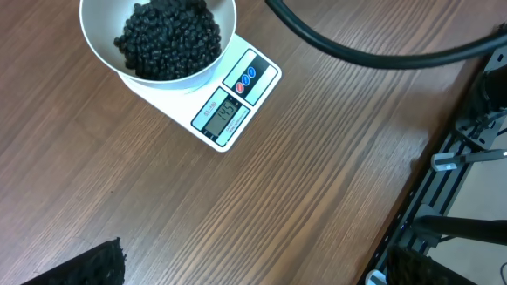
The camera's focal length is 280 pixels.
[INFO] the scale located at x=222, y=113 depth along approach from the gripper tips (metres): 0.305
[INFO] the scale located at x=222, y=113 left-right relation to gripper: left
